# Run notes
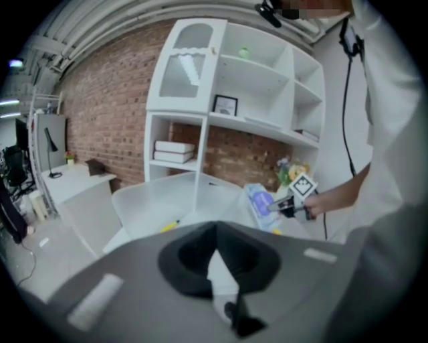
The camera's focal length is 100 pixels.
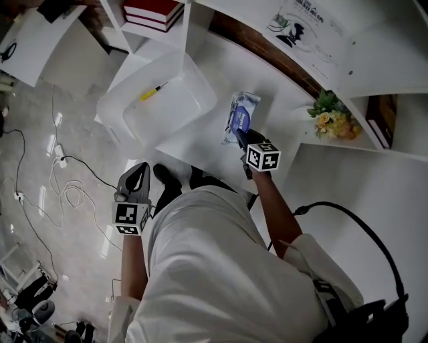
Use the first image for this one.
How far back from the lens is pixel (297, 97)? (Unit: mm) 479 mm
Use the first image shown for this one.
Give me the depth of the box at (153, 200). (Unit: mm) 326 mm
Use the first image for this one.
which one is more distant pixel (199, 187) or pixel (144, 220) Pixel (199, 187)
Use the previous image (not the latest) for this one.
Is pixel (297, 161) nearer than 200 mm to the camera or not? No
